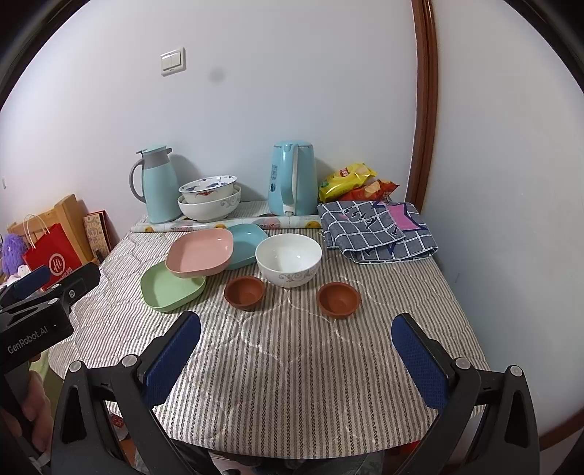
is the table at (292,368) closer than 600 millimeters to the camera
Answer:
yes
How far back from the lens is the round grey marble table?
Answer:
not visible
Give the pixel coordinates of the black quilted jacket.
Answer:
not in frame
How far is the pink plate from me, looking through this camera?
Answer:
about 459 millimeters
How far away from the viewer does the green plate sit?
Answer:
about 411 millimeters
